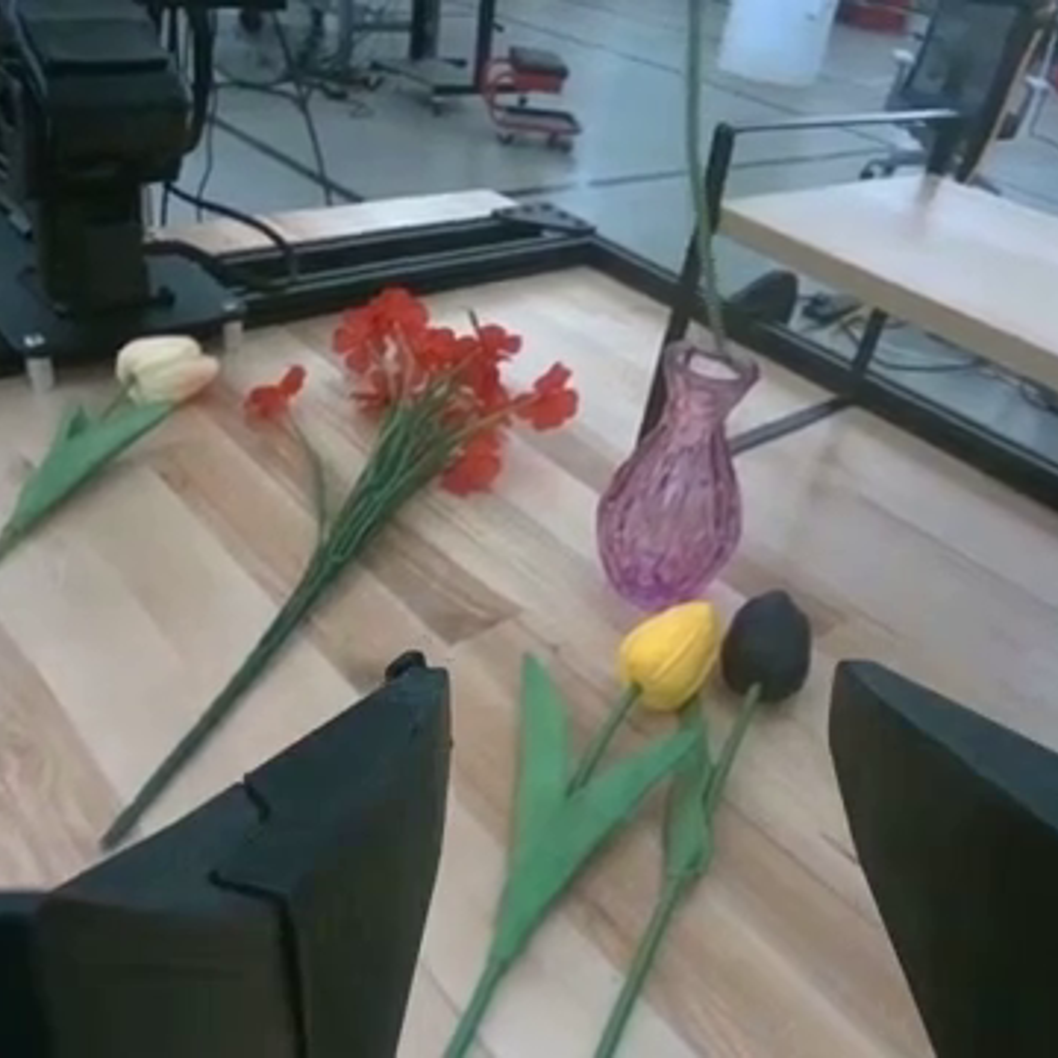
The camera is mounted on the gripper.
<question>Filling the blank in 'the yellow tulip at [671, 648] is to the ___ of the red blossom spray', which word makes it false, left or right?</question>
<answer>left</answer>
<question>Sweeping your eyes right to left across the picture, which one do you see second, the red blossom spray or the yellow tulip at [671, 648]?</question>
<answer>the red blossom spray</answer>
<question>To increase the gap between the cream tulip at [160, 371] and the dark tulip at [768, 639] by moving only the cream tulip at [160, 371], do I sweep it left or right in the image?</question>
<answer>left</answer>
